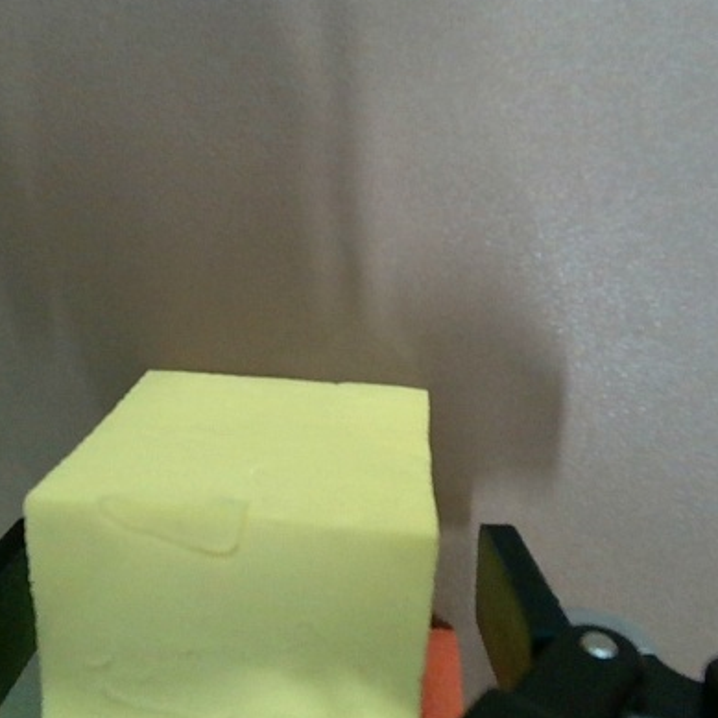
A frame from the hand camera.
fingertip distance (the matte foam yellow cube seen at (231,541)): 65 millimeters
